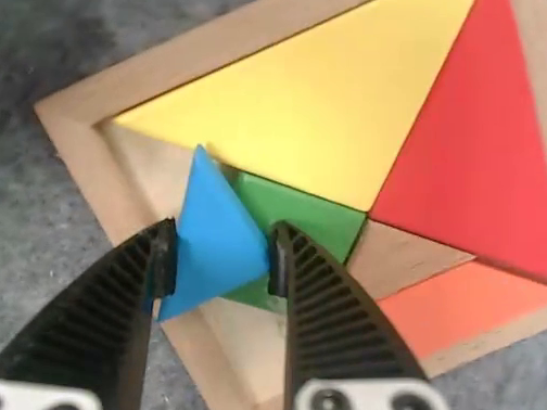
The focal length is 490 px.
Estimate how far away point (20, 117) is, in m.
0.12
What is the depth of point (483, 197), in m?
0.14
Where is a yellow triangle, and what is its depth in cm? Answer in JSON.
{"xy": [321, 104], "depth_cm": 12.4}
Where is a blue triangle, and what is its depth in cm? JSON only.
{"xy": [213, 222], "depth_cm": 11.8}
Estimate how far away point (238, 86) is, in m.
0.12
